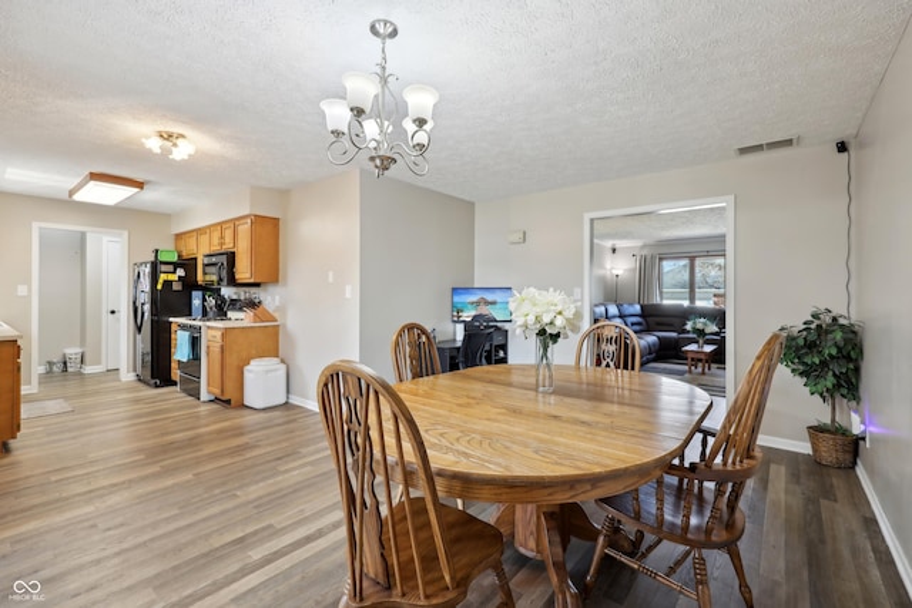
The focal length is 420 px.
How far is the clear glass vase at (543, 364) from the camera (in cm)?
186.1
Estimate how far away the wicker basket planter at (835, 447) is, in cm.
278.1
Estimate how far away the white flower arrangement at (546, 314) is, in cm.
180.0
